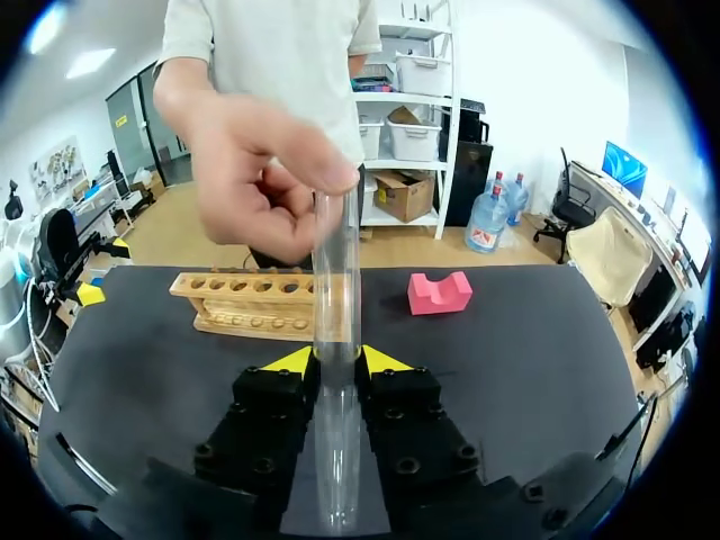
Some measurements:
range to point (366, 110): 143.5 cm
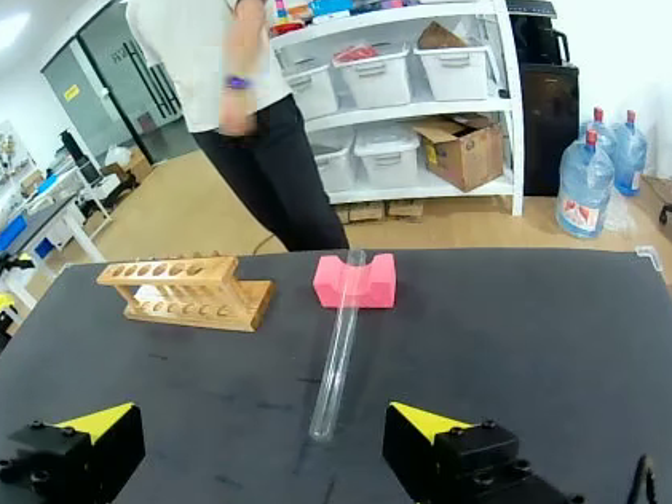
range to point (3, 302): 32.7 cm
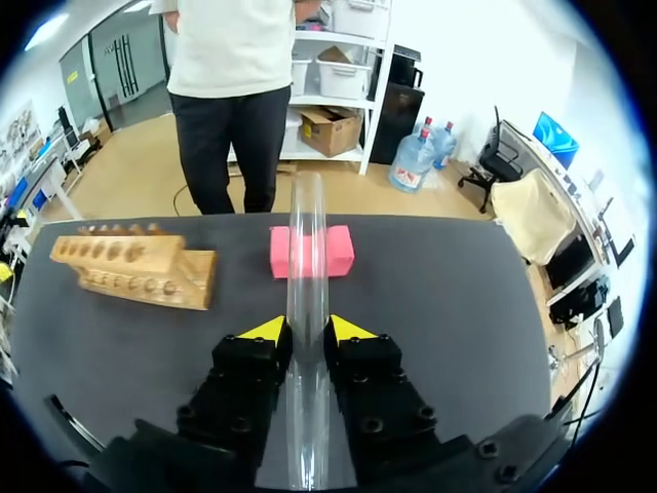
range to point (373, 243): 26.6 cm
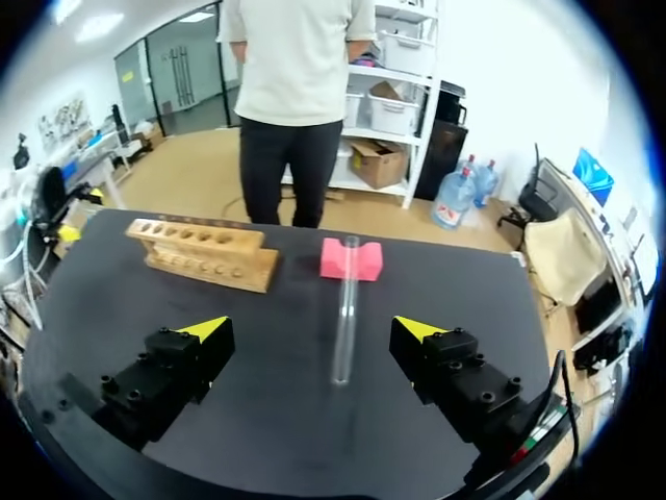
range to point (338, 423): 17.9 cm
